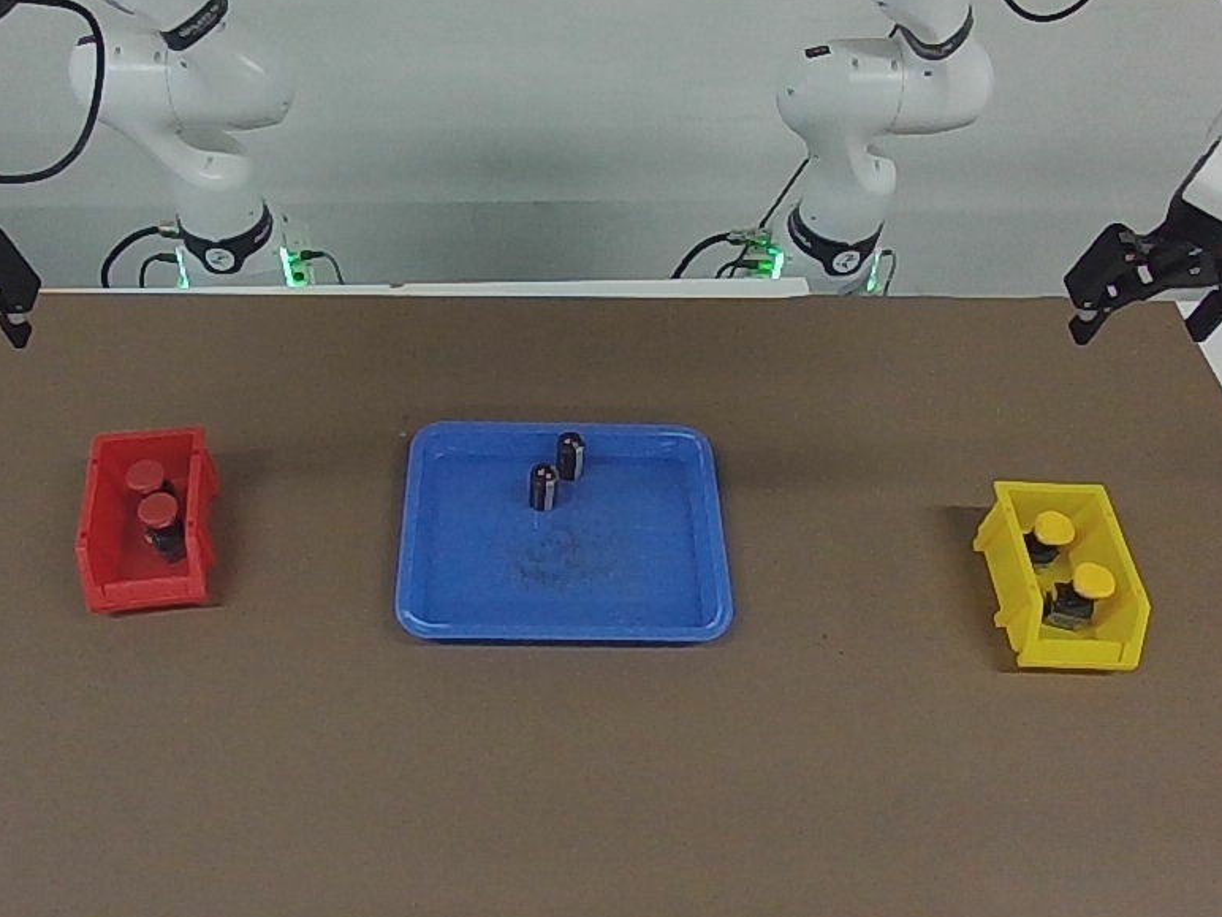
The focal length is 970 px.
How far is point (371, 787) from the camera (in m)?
0.88
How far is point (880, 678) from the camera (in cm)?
94.7
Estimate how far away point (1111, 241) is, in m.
0.66
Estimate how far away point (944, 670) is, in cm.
94.9
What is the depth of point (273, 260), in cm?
132.8
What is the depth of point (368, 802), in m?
0.87
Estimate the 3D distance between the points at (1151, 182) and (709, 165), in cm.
88.1
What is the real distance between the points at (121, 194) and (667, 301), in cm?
116.4
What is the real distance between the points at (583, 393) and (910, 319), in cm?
43.8
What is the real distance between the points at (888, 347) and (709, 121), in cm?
75.6
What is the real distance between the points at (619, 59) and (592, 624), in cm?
111.8
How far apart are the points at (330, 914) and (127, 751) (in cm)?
24.5
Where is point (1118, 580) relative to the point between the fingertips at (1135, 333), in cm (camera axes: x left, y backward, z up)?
-10.2, -18.9, -20.7
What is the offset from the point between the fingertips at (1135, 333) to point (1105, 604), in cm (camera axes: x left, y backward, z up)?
-10.2, -21.1, -23.3
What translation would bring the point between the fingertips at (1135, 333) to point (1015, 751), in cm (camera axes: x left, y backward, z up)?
1.2, -15.9, -36.3
